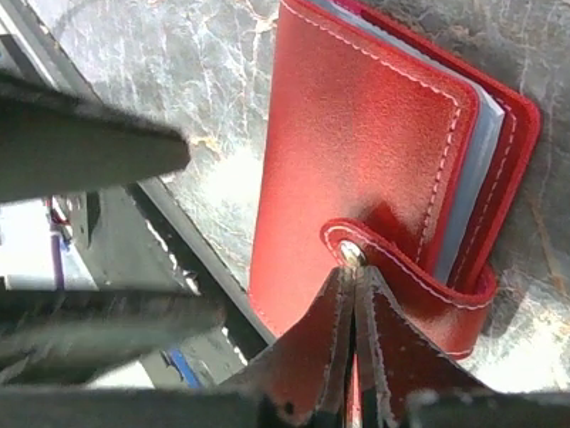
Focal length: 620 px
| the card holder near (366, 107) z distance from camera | 5.6 inches. |
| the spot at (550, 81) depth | 4.5 inches. |
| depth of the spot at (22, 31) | 18.5 inches. |
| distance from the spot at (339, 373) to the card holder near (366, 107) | 2.9 inches. |
